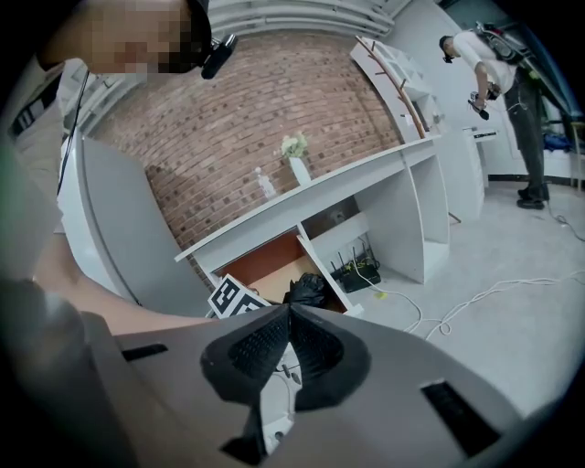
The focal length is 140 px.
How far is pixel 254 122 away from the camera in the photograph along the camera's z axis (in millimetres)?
766

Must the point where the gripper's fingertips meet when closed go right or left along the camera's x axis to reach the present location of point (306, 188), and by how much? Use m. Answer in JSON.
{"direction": "right", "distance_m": 0.045}

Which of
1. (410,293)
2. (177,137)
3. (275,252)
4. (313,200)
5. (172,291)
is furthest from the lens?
(177,137)

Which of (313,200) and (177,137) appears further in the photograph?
(177,137)

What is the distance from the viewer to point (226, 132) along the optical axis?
742mm

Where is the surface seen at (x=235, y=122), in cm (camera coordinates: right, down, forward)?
(-36.9, -75.8, 73.8)

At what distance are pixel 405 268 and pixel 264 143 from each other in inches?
46.80

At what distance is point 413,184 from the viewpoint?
0.43 metres

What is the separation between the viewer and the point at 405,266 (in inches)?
26.53

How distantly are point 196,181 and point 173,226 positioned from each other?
0.34 meters

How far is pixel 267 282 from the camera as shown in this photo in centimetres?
45.1

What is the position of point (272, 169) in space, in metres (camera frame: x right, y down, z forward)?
(-0.115, -0.428, 0.850)

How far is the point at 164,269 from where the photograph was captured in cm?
52.4

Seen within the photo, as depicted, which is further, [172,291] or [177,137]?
[177,137]

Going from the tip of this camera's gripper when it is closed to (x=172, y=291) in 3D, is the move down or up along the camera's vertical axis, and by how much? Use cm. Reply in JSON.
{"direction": "down", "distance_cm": 21.2}

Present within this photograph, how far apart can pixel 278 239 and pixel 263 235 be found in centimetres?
5.9

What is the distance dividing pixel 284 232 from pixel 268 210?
0.08 m

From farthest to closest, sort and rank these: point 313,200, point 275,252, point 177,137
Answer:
point 177,137
point 275,252
point 313,200

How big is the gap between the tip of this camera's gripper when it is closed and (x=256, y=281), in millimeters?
392

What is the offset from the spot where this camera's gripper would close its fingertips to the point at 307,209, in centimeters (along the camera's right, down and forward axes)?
(5.5, -12.4, 27.9)

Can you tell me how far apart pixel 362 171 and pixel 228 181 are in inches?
29.95

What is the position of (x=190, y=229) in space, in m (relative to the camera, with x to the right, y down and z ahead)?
(-0.662, -0.034, 0.802)

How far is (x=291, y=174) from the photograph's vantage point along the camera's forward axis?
88.0 cm

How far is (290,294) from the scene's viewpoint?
329mm

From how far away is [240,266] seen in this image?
1.397 feet

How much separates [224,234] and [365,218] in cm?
86.7

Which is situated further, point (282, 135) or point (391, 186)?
point (282, 135)
